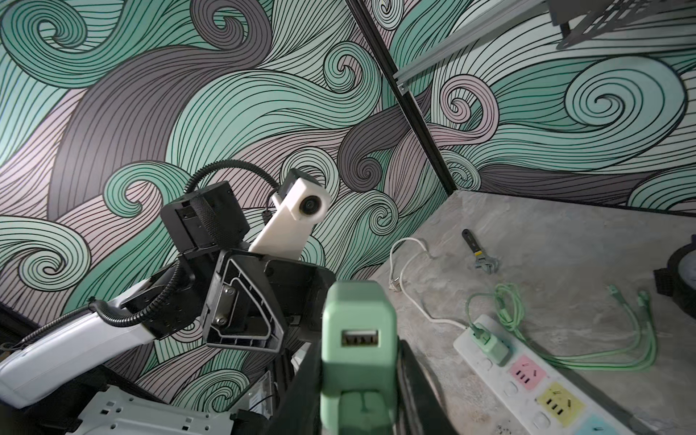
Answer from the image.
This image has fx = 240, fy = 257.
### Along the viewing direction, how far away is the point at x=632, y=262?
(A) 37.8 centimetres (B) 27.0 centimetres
(A) 37.8 centimetres

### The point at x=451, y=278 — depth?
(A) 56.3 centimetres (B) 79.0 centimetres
(A) 56.3 centimetres

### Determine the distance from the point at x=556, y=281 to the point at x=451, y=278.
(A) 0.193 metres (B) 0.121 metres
(A) 0.193 metres

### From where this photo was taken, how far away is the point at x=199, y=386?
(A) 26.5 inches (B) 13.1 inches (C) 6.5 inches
(A) 26.5 inches

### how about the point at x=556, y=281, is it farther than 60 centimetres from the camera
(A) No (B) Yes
(A) No

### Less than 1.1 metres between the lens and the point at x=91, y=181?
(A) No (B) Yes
(B) Yes

